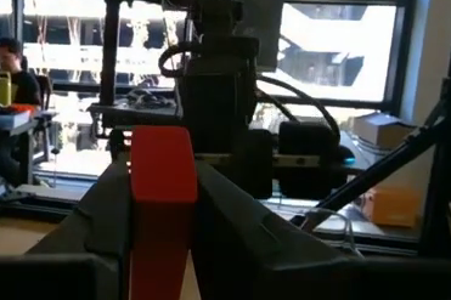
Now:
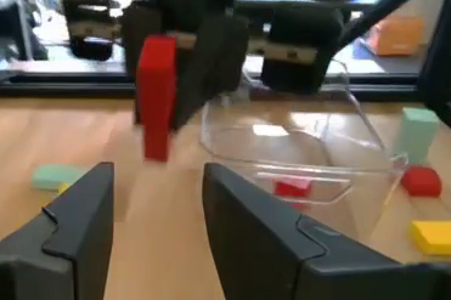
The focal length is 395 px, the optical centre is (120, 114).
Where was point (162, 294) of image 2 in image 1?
out of view
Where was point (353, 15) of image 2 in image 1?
[348, 178]
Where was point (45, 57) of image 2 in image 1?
[46, 186]
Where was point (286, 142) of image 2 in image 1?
hidden
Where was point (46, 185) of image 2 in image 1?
out of view
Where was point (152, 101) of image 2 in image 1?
moved
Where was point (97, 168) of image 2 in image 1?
moved
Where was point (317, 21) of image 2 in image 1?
moved
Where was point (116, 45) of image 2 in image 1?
hidden
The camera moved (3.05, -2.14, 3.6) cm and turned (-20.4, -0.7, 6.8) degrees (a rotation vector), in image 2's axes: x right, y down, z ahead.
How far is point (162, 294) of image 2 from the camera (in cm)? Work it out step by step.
Match in image 1: out of view, so can't triangulate
Depth by eye ≈ 34.8 cm
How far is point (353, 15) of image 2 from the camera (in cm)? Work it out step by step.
Match in image 1: (348, 178)
Lens distortion: small
Without the rotation = (348, 178) rotated by (20.4, 0.7, -6.8) degrees = (356, 7)
Disparity in y = 7 − 15 = -8 px, too small to triangulate
Depth by eye ≈ 90.3 cm
